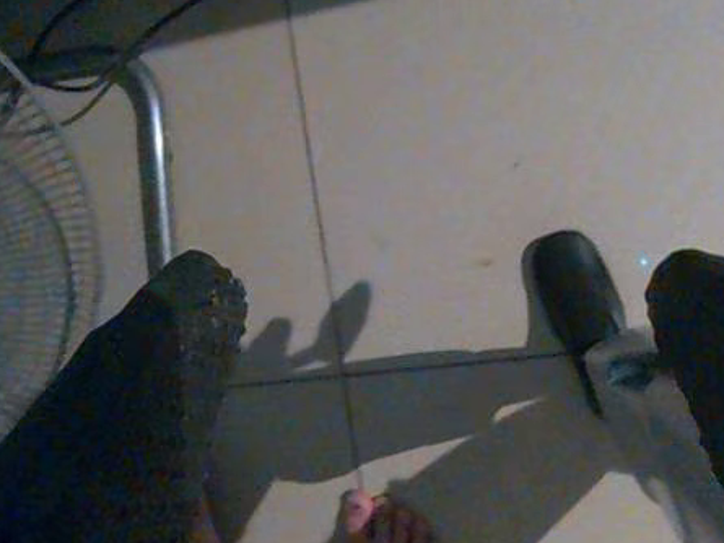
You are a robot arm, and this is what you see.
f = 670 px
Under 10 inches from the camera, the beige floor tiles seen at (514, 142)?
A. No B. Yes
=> A.
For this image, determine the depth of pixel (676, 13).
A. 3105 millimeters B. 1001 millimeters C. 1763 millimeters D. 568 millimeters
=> D.
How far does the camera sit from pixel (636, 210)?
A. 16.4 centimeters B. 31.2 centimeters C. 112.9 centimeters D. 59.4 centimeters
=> D.
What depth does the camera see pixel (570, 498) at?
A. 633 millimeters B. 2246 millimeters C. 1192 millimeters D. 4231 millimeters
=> A.
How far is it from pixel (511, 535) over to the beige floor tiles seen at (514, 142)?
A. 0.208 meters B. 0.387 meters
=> B.
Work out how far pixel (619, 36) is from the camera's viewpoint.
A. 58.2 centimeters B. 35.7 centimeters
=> A.
